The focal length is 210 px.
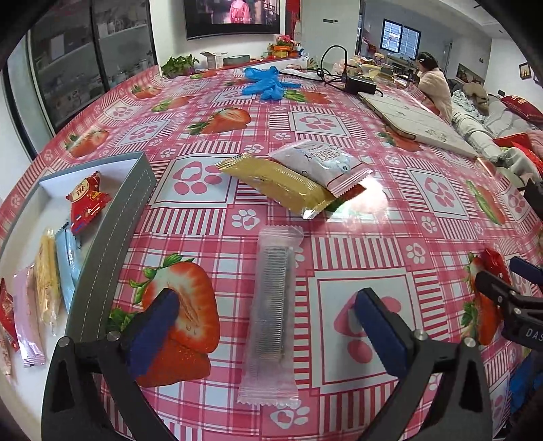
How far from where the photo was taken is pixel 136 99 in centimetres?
34.8

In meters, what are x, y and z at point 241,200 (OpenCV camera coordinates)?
(-0.020, -0.023, 0.156)

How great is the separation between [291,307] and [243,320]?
27 mm

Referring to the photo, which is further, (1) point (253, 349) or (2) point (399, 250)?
(2) point (399, 250)

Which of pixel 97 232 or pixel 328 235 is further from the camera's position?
pixel 328 235

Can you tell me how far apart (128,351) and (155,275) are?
0.07 m

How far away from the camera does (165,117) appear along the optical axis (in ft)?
0.90

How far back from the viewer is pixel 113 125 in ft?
0.93

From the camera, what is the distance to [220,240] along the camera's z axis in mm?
135

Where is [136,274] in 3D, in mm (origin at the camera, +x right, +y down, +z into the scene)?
(-88, 29, 118)

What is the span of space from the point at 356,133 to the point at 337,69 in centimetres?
145.0

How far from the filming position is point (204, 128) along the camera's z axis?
0.23 meters

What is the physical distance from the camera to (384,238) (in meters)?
0.14

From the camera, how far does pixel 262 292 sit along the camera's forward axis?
4.32 inches

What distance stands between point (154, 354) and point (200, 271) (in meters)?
0.06

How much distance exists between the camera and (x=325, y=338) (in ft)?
0.32

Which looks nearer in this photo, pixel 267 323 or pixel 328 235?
pixel 267 323

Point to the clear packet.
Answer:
(272, 315)
